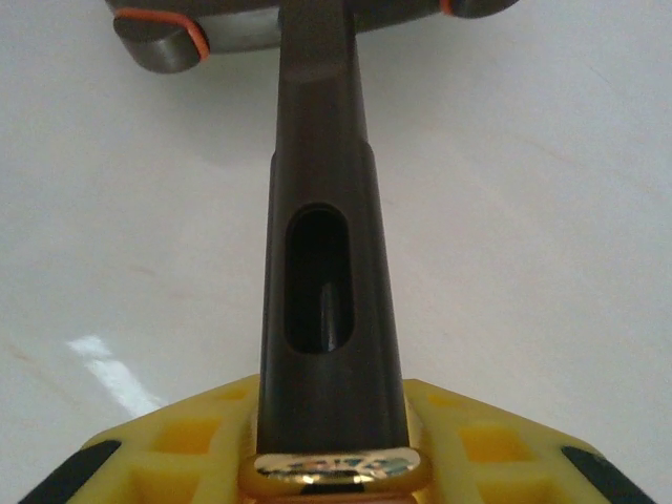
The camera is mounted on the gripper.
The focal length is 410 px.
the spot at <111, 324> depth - 0.147 m.
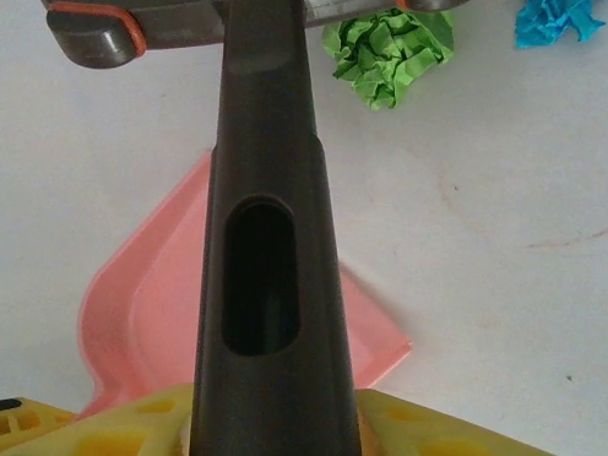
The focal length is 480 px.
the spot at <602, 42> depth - 0.183 m.
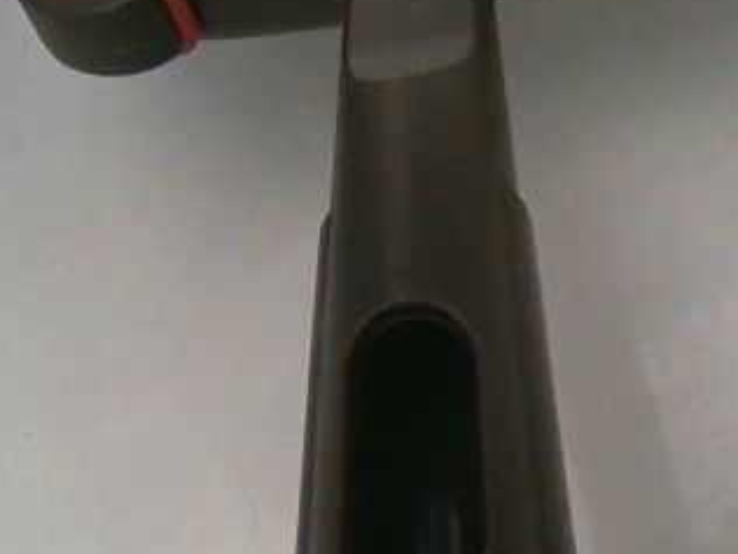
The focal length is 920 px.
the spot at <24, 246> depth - 0.215 m.
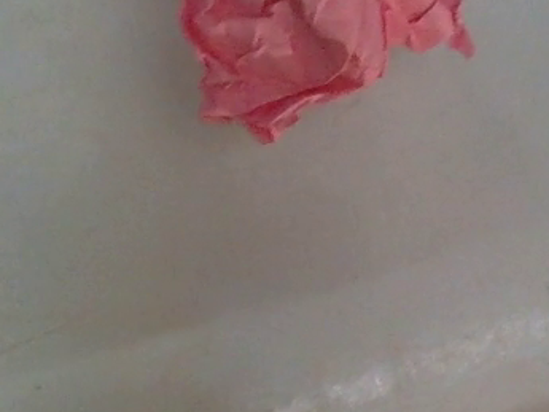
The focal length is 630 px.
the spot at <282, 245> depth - 0.117 m.
